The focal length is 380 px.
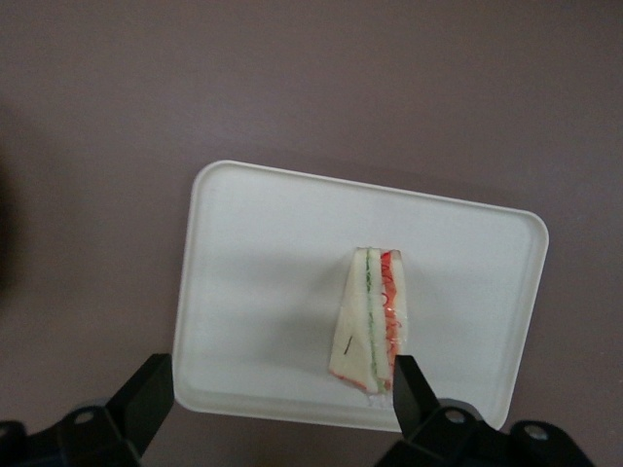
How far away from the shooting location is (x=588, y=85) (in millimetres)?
397

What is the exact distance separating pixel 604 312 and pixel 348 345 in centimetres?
31.0

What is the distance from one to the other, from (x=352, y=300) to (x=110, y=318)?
252 mm

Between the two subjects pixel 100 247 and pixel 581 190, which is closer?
pixel 100 247

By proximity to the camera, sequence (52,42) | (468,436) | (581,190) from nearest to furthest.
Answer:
(468,436) → (52,42) → (581,190)

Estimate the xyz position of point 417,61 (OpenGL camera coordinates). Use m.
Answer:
(0.104, 0.179, -0.381)

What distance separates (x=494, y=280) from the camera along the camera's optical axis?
0.416 m

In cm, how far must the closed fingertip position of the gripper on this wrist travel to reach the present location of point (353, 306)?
20.0

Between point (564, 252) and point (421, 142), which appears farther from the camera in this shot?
point (564, 252)

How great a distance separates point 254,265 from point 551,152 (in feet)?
1.114

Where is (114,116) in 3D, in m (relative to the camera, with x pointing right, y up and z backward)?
(-0.195, 0.120, -0.367)

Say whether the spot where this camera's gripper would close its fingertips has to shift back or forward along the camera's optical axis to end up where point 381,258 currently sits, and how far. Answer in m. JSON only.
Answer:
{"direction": "forward", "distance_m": 0.227}

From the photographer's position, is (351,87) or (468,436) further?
(351,87)

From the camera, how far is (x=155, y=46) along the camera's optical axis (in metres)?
0.361

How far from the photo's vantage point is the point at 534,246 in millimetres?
414

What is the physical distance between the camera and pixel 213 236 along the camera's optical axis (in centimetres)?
38.6

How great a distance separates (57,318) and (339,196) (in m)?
0.317

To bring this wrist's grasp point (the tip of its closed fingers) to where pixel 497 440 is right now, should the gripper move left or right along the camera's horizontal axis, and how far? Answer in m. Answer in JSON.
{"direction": "right", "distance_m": 0.061}

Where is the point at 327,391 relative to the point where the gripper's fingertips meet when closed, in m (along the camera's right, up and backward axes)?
(0.027, -0.117, -0.254)

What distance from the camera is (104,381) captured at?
1.311 feet

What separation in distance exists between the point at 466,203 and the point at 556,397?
0.850ft

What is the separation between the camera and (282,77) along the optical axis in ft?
1.225

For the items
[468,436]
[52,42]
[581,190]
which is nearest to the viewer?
[468,436]

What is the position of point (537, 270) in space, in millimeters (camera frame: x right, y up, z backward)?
(249, -36, -418)

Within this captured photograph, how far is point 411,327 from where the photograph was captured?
415mm

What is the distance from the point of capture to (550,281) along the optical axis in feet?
1.387

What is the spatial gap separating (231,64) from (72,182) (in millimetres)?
195
